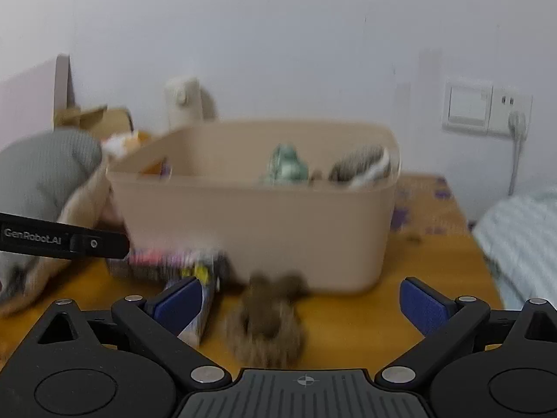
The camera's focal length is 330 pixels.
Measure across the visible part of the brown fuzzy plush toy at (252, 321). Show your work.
Actual size: about 6.5 cm
Endpoints: (221, 321), (300, 321)
Size in pixels = 300 - 221 = 79 px
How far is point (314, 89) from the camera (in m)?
0.52
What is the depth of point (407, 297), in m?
0.12
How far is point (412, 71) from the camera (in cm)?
47.9
